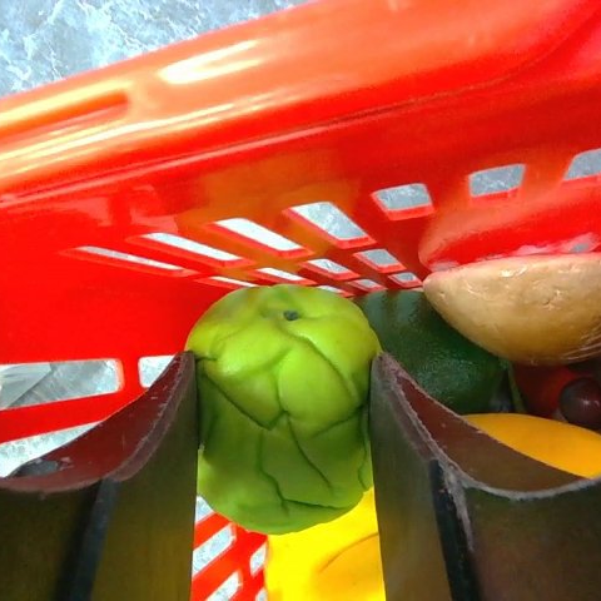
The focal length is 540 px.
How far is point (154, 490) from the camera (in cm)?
8.6
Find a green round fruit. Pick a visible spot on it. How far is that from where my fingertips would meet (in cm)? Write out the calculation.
Where the fingertips would meet: at (289, 363), depth: about 15.0 cm
Green round fruit: at (281, 341), depth: about 13.2 cm
Ahead = object depth - fingertip depth = 13.2 - 15.0 = -1.8 cm
Right of the fingertips: about -0.2 cm
Down from the fingertips: about -0.7 cm
Total distance = sqrt(ahead^2 + right^2 + down^2) = sqrt((-1.8)^2 + (-0.2)^2 + (-0.7)^2) = 1.9 cm
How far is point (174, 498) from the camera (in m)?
0.10
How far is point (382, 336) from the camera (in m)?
0.20
